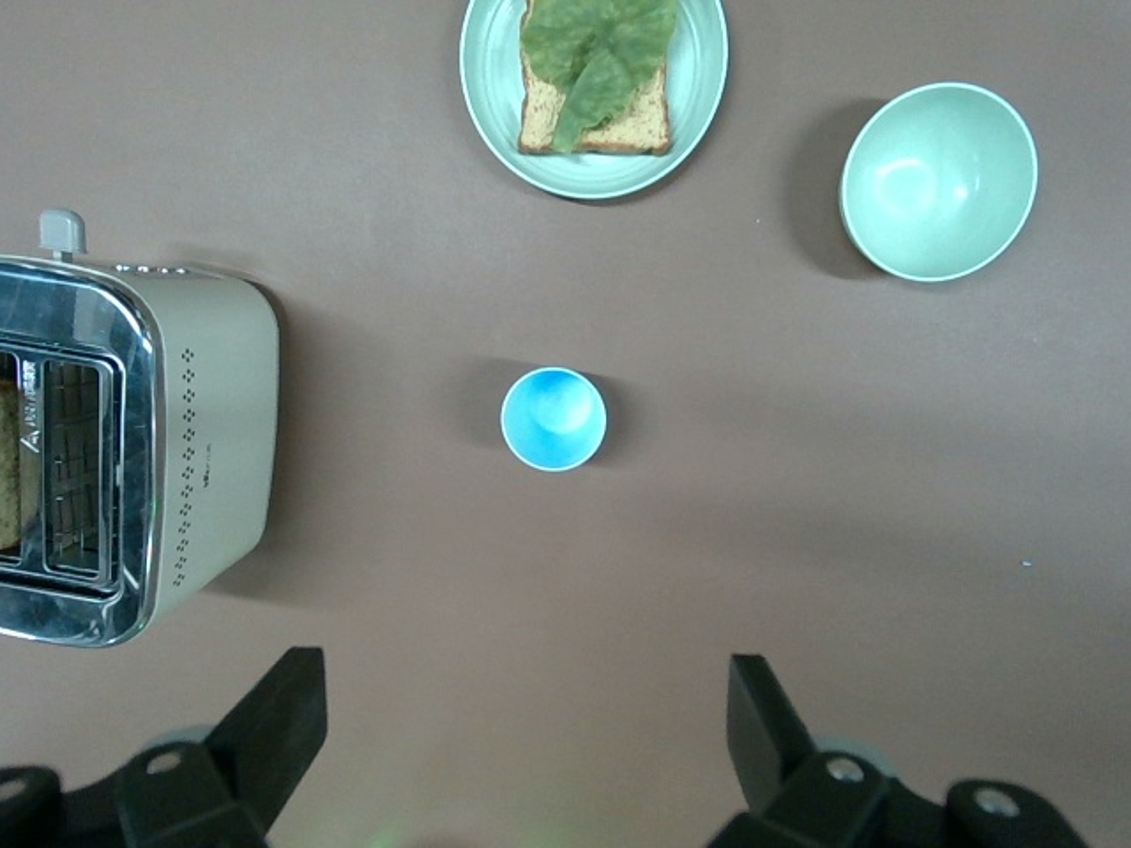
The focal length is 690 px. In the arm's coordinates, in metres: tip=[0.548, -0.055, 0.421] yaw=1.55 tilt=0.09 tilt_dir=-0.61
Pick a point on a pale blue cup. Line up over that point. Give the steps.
Pale blue cup: at (552, 419)
Where the gripper would land: (583, 425)
Error right in the image ≈ -0.027 m
Error up in the image ≈ 0.004 m
Image right, in the arm's axes = (cos(yaw), sin(yaw)) = (cos(1.55), sin(1.55)) = (0.021, 1.000)
Image up, in the arm's axes = (-sin(yaw), cos(yaw)) = (-1.000, 0.021)
Move = error right × image right + error up × image up = -0.027 × (0.021, 1.000) + 0.004 × (-1.000, 0.021) = (-0.005, -0.027) m
Target = tip + move = (0.548, -0.055) + (-0.005, -0.027) = (0.543, -0.082) m
Distance to move = √((-0.005)² + (-0.027)²) = 0.027 m
Lined up before moving (within 0.02 m)? 0.027 ≥ 0.02, so no
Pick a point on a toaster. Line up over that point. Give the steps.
Toaster: at (138, 370)
Where the gripper would land: (583, 425)
Error right in the image ≈ -0.262 m
Error up in the image ≈ 0.064 m
Image right, in the arm's axes = (cos(yaw), sin(yaw)) = (cos(1.55), sin(1.55)) = (0.021, 1.000)
Image up, in the arm's axes = (-sin(yaw), cos(yaw)) = (-1.000, 0.021)
Move = error right × image right + error up × image up = -0.262 × (0.021, 1.000) + 0.064 × (-1.000, 0.021) = (-0.070, -0.261) m
Target = tip + move = (0.548, -0.055) + (-0.070, -0.261) = (0.478, -0.316) m
Distance to move = √((-0.070)² + (-0.261)²) = 0.270 m
Lined up before moving (within 0.02 m)? 0.270 ≥ 0.02, so no
